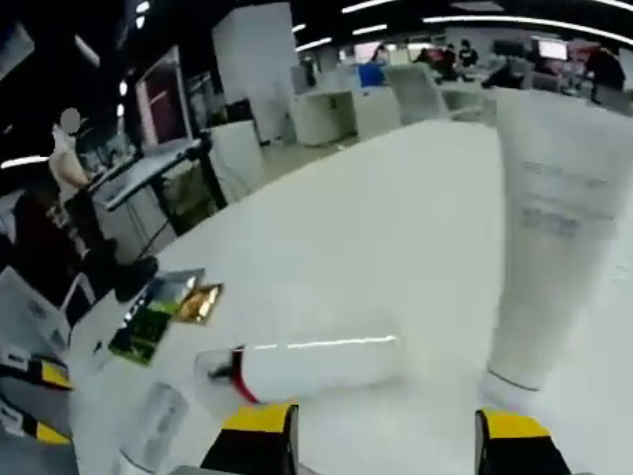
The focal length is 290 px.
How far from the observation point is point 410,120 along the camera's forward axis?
1791 mm

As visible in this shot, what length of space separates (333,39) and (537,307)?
5.909m

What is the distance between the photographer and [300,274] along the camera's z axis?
325 mm

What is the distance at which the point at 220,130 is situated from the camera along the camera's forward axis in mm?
1815

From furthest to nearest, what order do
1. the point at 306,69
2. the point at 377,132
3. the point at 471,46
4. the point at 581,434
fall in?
the point at 471,46 > the point at 306,69 > the point at 377,132 > the point at 581,434

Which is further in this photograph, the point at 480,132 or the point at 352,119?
the point at 352,119

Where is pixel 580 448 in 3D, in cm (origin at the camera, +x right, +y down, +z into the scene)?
(16.4, 13.6, 9.1)

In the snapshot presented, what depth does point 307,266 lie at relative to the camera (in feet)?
1.094

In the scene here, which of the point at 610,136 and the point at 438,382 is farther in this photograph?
the point at 438,382

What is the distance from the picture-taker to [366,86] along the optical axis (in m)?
2.617

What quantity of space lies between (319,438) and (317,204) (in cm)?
35.5

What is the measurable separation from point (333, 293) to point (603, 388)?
263 mm

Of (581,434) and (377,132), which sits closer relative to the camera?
(581,434)

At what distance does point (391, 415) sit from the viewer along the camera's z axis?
0.548 ft

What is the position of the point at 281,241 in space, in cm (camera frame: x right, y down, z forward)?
(-4.8, 0.5, 39.8)

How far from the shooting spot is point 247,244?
415mm

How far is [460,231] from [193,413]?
0.347 m

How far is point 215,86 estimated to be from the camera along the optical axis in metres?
4.202

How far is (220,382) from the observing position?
0.221 meters

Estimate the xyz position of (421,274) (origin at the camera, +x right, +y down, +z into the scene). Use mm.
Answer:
(105, 37, 277)

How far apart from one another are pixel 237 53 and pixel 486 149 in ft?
14.084

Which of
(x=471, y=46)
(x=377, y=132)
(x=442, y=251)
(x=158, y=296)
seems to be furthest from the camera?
(x=471, y=46)
